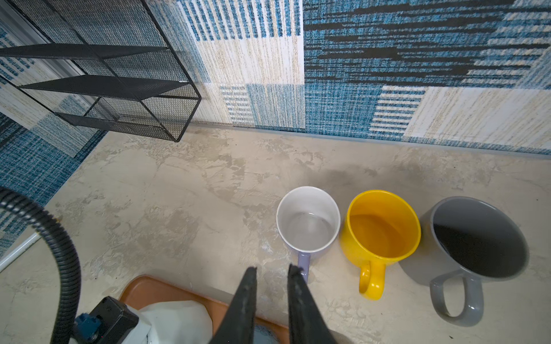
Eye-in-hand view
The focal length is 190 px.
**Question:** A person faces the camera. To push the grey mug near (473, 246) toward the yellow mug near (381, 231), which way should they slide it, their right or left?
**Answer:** Right.

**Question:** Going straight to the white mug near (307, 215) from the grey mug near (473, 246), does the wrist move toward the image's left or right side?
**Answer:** Left.

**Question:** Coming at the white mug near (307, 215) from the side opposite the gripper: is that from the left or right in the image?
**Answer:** Right.

